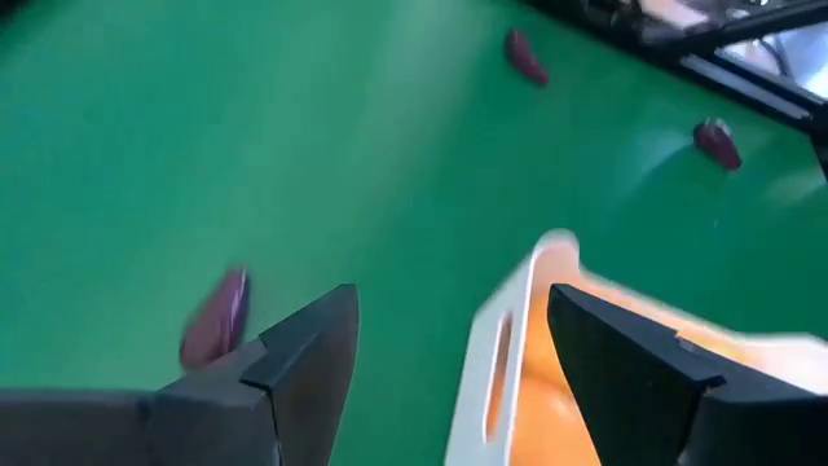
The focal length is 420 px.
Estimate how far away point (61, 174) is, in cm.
22.6
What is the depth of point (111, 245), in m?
0.22
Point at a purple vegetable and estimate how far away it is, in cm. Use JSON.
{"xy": [217, 317], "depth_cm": 19.8}
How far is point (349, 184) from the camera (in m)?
0.28
